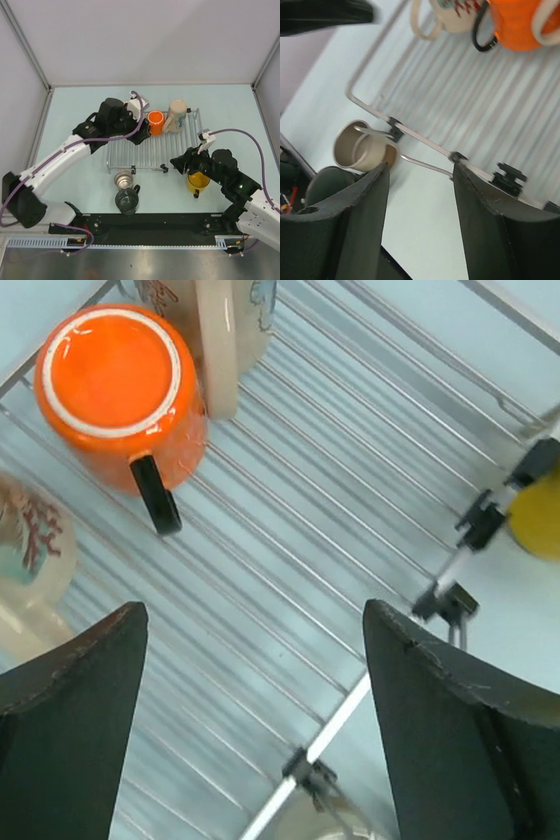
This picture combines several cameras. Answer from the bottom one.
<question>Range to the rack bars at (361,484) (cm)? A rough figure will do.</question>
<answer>39 cm</answer>
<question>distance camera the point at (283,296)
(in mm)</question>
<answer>407 mm</answer>
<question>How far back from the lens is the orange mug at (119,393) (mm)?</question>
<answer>259 mm</answer>
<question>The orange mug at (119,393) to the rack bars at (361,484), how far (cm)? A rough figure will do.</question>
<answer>20 cm</answer>
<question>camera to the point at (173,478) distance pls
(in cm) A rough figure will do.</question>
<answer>32 cm</answer>
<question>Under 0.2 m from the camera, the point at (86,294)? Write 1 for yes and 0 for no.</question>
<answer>0</answer>
